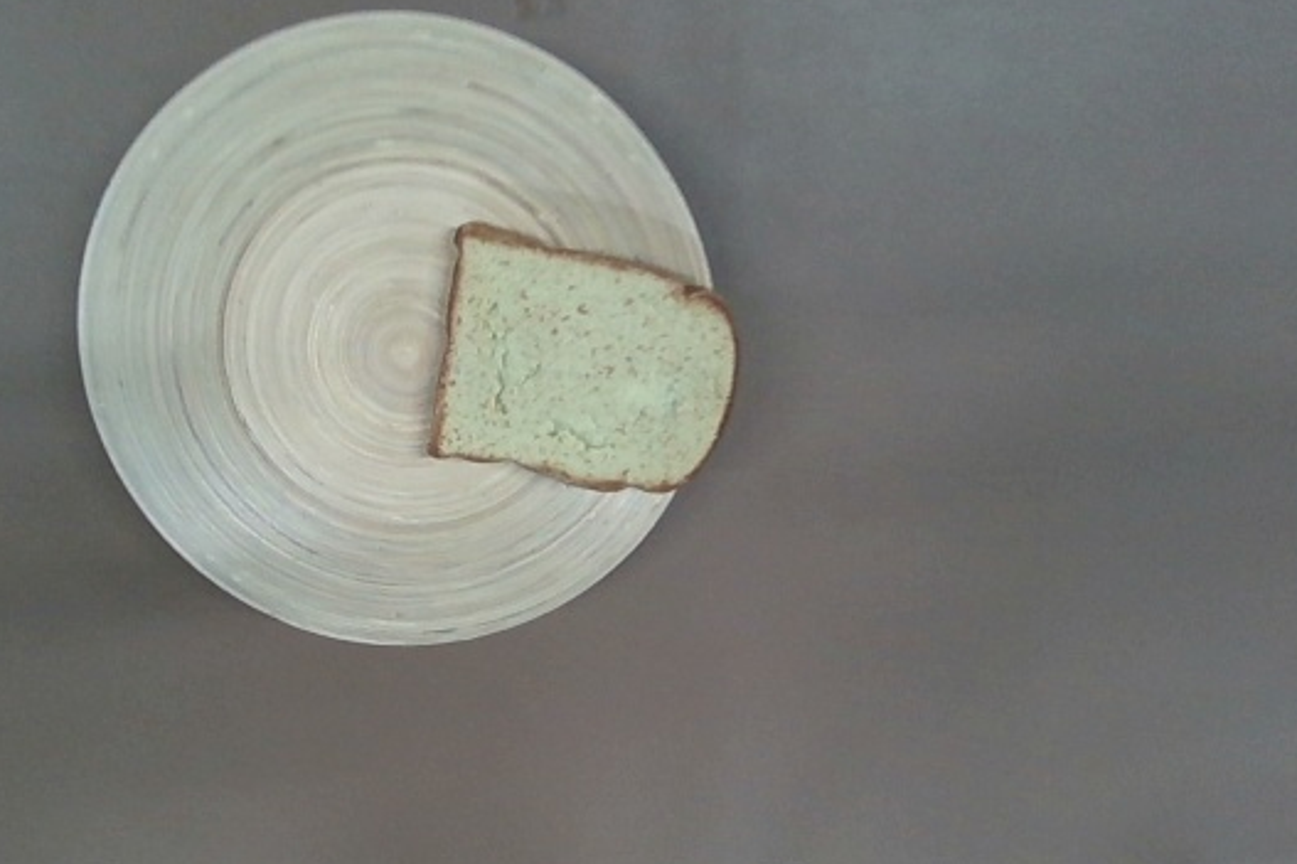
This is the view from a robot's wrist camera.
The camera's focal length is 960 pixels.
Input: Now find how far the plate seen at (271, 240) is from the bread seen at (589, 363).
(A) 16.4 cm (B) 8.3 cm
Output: (A) 16.4 cm
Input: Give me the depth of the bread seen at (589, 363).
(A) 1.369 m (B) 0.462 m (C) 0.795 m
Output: (B) 0.462 m
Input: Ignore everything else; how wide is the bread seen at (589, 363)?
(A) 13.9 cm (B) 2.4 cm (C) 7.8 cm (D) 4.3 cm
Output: (A) 13.9 cm
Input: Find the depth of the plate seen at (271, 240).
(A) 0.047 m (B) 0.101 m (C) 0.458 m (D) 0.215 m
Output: (C) 0.458 m
